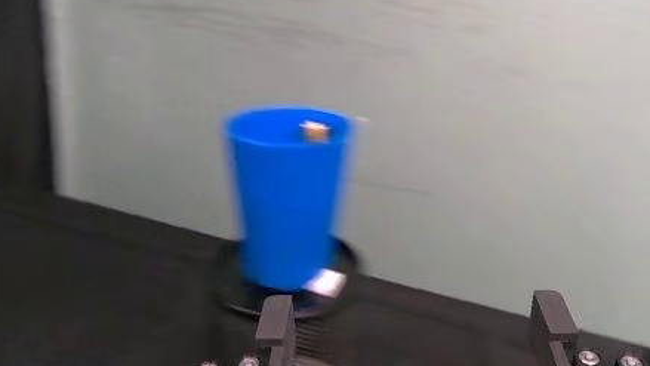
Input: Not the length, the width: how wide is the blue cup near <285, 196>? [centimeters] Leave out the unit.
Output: 5.2
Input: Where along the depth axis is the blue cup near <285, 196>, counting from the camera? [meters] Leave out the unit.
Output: 0.272
